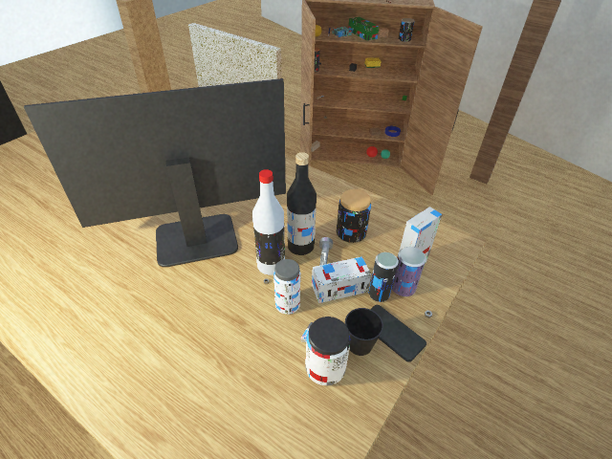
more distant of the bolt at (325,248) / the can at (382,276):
bolt
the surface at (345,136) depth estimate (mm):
2795
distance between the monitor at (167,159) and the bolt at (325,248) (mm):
465
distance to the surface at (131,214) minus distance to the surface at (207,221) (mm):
-170
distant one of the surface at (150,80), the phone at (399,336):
surface at (150,80)
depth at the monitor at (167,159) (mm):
974
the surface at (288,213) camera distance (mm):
1062
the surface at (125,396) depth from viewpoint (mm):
843
